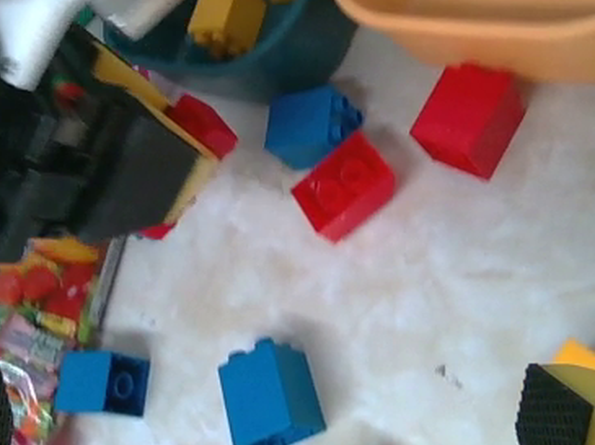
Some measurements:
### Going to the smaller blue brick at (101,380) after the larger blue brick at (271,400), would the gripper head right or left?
left

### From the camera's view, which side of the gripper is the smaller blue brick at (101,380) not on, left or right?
right

